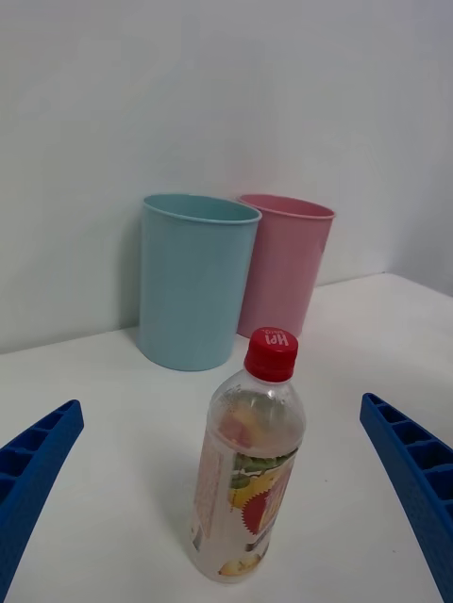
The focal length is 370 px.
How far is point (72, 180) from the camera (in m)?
0.471
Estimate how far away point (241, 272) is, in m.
0.501
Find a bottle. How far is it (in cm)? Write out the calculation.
Pixel: (254, 431)
Opposite edges: (203, 441), (291, 468)
Size in pixels = √((291 − 203)² + (468 − 441)²) = 92 px
Actual size ≈ 6.2 cm
Distance from the camera = focal length × actual size / size in pixels = 370 × 6.2 / 92 = 24.9 cm
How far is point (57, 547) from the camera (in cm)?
29.9
